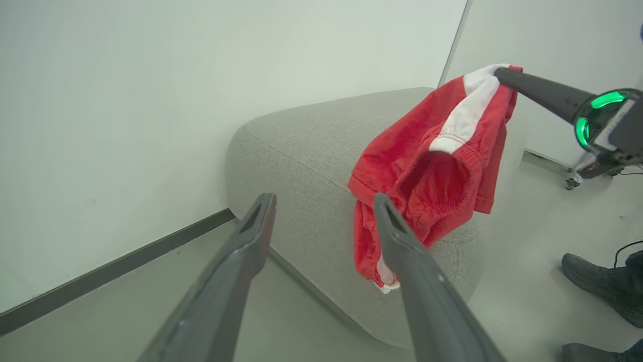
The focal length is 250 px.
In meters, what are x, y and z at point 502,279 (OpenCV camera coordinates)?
(0.540, 0.262, 0.714)

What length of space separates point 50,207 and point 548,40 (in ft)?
6.32

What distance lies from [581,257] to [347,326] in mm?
840

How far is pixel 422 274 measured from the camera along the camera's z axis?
8.4cm

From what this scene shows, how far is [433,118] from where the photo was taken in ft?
0.87

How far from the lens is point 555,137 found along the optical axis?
1.34 meters

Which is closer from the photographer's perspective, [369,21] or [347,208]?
[347,208]

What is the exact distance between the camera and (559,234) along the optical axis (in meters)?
0.93

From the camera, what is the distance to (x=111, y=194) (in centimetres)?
46.9

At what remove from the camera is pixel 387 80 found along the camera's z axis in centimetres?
109.9

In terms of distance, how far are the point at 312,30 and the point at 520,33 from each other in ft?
4.01

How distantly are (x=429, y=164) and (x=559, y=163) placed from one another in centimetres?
176.8

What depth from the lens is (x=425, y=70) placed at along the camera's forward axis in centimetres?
137.7

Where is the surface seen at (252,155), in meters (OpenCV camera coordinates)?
(-0.142, -0.075, 0.502)

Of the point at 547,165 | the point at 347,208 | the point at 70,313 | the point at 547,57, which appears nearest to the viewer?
the point at 347,208

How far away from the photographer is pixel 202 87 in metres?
0.51

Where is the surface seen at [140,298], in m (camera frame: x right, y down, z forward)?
(-0.399, 0.234, 0.522)

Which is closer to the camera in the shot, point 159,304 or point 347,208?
point 347,208

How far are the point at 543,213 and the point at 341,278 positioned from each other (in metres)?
1.12

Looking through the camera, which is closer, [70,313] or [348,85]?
[70,313]

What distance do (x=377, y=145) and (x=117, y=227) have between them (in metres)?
0.56

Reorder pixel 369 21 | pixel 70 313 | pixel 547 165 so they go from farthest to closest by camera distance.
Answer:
pixel 547 165
pixel 369 21
pixel 70 313

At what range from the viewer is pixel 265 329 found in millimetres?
516
